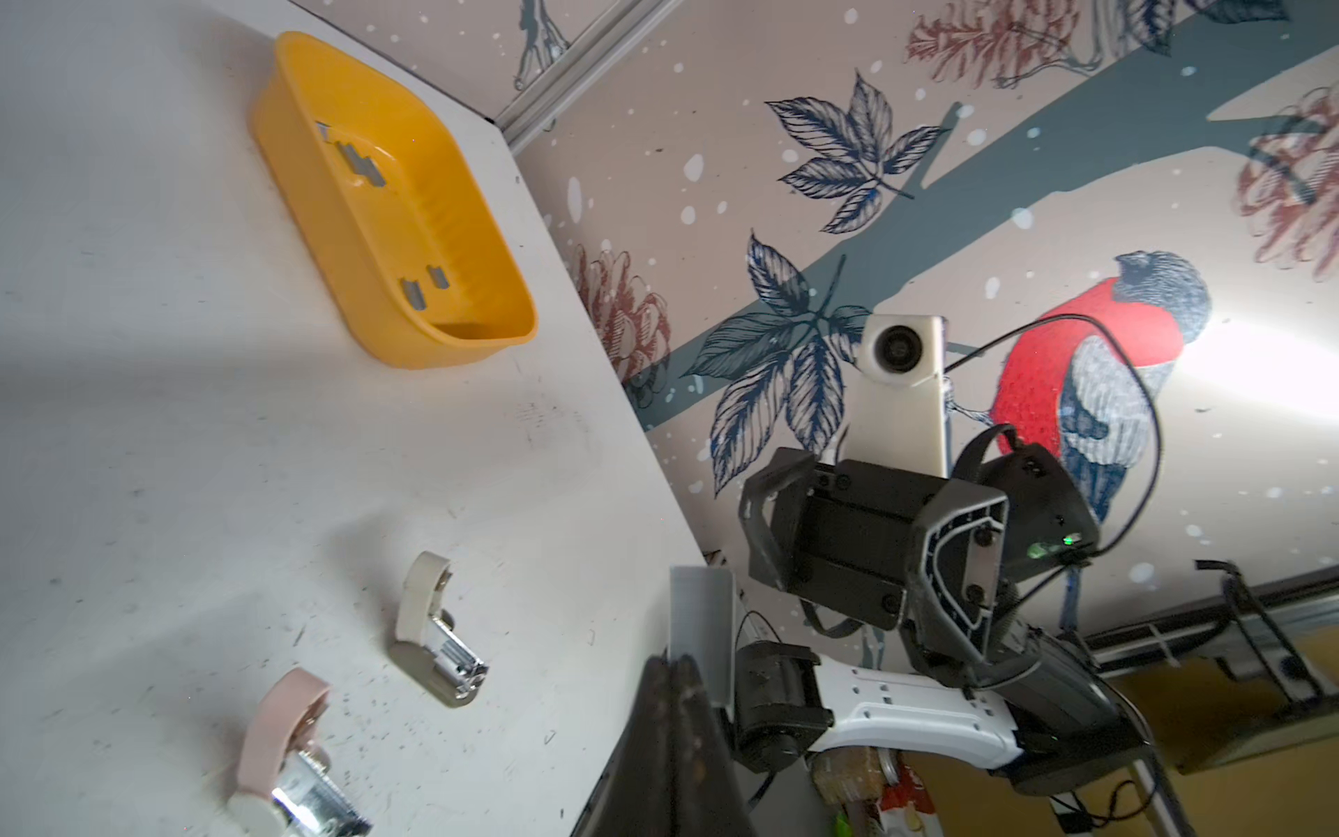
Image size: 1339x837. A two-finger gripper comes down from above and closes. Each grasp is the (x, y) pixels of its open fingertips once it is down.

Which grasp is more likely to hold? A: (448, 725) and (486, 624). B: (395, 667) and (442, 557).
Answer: B

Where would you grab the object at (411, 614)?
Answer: [[396, 707], [463, 596]]

